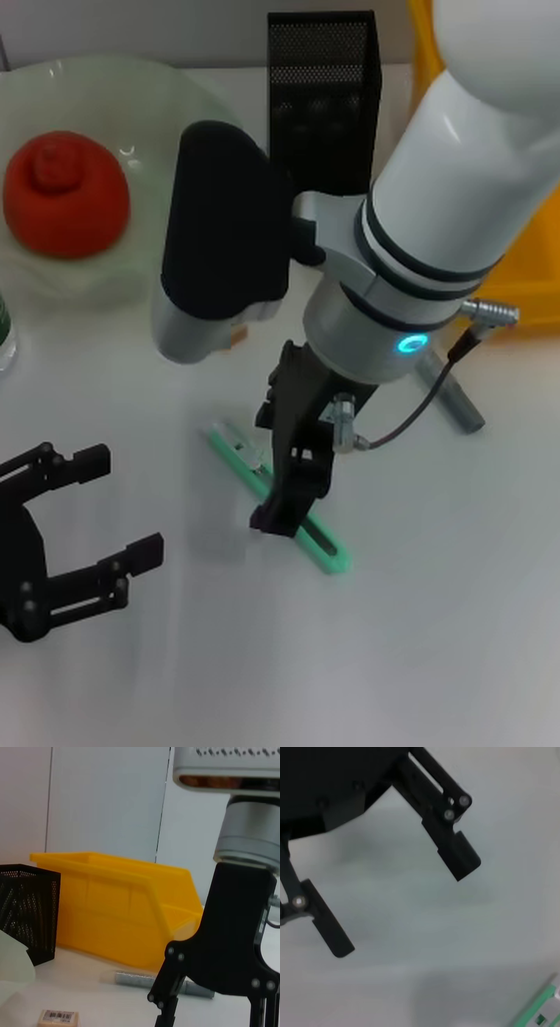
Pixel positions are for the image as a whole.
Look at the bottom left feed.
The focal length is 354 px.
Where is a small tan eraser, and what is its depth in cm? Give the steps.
Pixel: (58, 1016)
Endpoints: (39, 1018), (79, 1018)
Size in the image = 79 − 39 = 40 px
True size ≈ 3.3 cm
Depth = focal length × true size / size in the image = 354 × 3.3 / 40 = 29.2 cm
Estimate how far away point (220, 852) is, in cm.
20.8
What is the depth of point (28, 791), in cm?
55.2
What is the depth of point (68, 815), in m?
0.635
